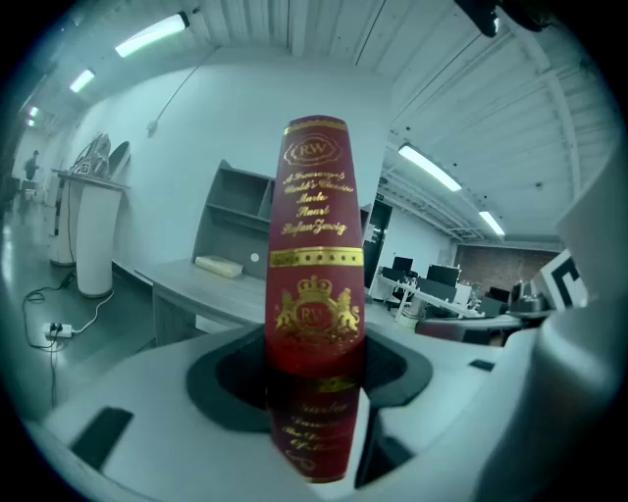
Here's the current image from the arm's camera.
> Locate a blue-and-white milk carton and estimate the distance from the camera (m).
not visible
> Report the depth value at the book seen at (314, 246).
0.074 m
